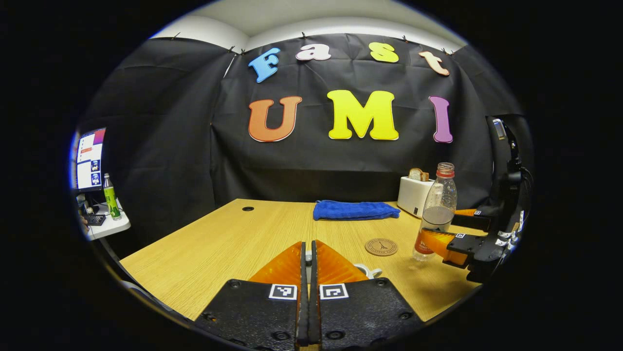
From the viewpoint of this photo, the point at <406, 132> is 24.1 inches away.
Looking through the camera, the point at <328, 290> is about 2.5 inches away.
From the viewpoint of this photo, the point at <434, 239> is 6.7 inches away.
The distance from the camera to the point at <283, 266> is 3.9 inches.
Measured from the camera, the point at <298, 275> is 3.5 inches away.
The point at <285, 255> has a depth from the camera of 4.6 inches.
